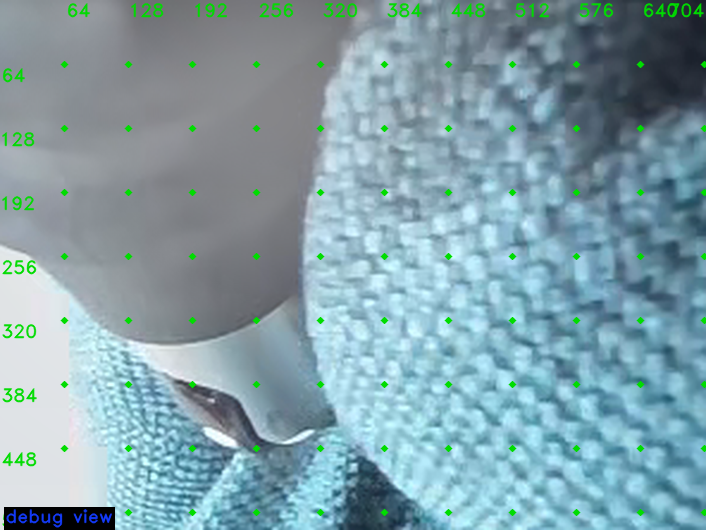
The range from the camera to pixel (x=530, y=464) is 6.0 cm.
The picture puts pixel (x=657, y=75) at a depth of 5.4 cm.
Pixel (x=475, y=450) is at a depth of 6.2 cm.
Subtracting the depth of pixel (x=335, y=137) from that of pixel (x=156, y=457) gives 3.5 cm.
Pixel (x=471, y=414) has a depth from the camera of 6.1 cm.
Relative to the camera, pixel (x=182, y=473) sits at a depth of 9.6 cm.
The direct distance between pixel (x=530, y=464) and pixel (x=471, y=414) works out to 0.7 cm.
